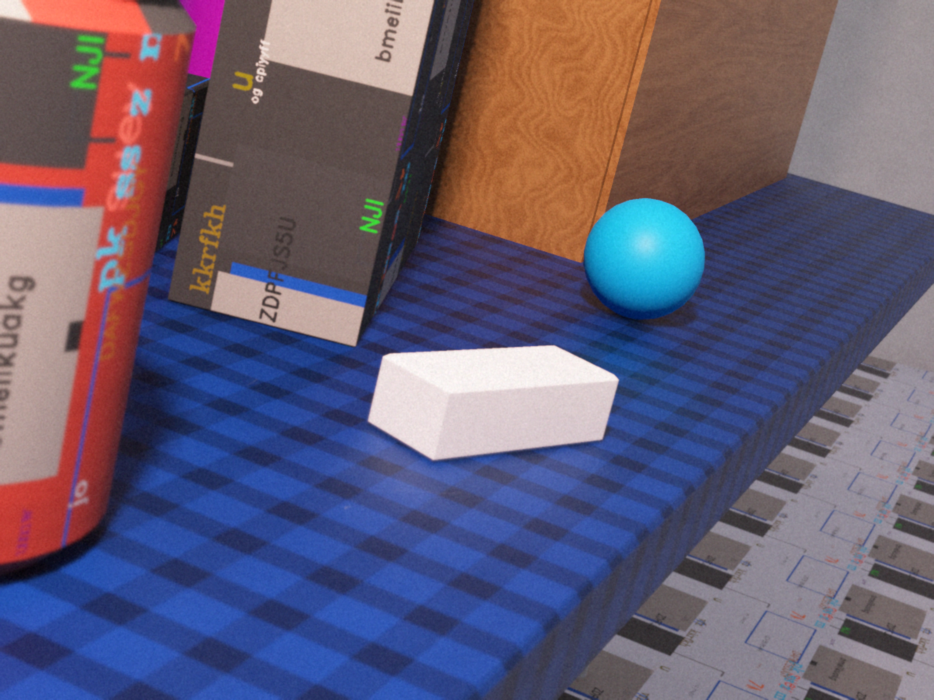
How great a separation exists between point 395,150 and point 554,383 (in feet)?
0.296

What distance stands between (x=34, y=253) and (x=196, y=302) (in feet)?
0.713

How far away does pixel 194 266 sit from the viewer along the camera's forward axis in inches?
18.79

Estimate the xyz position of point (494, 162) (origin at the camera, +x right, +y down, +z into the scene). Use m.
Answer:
(0.012, -0.082, 0.688)

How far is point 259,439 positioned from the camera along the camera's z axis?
0.388m

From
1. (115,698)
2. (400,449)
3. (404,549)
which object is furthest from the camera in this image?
(400,449)

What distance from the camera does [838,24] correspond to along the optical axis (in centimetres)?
350.5

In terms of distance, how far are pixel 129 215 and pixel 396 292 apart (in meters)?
0.282

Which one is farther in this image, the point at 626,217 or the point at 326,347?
the point at 626,217

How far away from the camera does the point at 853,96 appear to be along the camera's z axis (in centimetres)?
353.8

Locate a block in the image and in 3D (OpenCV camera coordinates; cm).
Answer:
(490, 400), at (0.6, 1.3, 40.7)

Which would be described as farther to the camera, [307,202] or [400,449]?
[307,202]

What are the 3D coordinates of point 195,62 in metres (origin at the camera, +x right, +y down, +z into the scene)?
(-0.108, -0.114, 0.627)

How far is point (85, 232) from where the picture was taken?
269 mm

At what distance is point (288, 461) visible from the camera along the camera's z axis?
378 millimetres

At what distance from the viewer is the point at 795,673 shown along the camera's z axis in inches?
74.67

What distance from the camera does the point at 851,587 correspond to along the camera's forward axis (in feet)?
7.270

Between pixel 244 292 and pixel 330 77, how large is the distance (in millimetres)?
70
